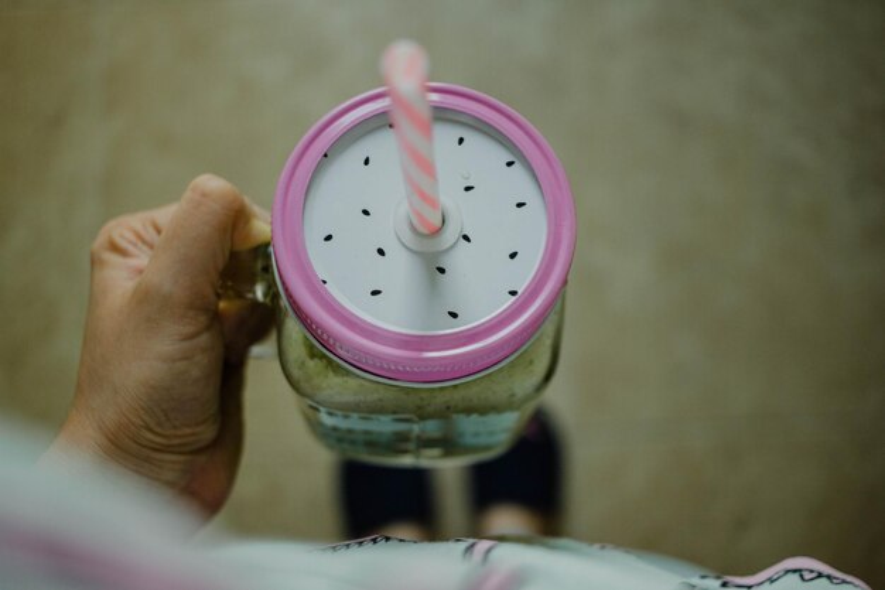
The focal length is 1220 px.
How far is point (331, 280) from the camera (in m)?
0.30
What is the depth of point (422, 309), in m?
0.30
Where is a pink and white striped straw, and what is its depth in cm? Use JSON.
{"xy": [413, 130], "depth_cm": 26.5}
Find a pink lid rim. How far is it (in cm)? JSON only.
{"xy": [399, 344], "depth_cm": 29.3}
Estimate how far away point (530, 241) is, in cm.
30.1
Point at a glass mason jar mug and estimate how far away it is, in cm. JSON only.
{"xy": [417, 293], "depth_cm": 29.8}
